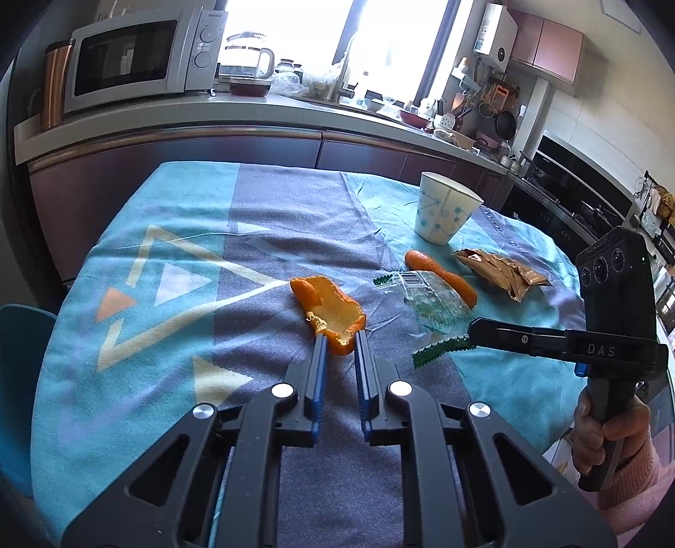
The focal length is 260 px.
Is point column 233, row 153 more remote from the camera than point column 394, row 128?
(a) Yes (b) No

(b) No

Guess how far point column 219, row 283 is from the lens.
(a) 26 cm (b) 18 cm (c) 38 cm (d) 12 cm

(b) 18 cm

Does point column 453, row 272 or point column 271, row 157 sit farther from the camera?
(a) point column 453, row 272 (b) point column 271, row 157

(b) point column 271, row 157

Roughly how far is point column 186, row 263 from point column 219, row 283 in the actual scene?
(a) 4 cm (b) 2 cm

(a) 4 cm

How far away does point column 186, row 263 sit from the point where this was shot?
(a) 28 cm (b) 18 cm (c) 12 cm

(b) 18 cm

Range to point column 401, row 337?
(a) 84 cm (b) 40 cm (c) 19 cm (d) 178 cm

(c) 19 cm

